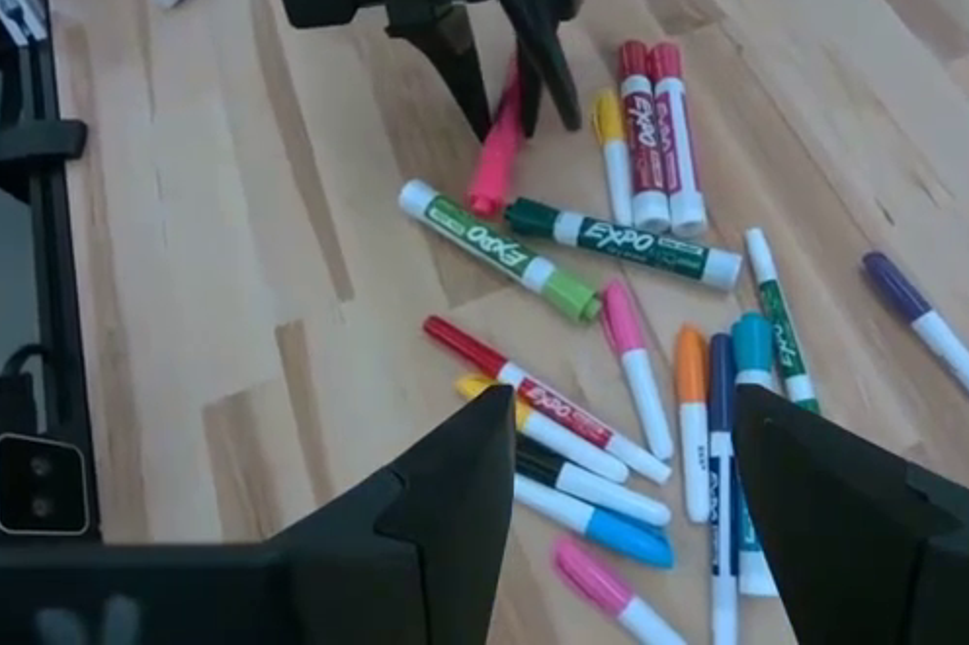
### What is the fingertip distance to the green marker at (575,300) in centimetres?
20

### Camera distance of the purple marker at (897,290) in centimetres?
30

### How far forward is the short pink marker at (489,186), measured from the fingertips along where the gripper points in centimetres?
23

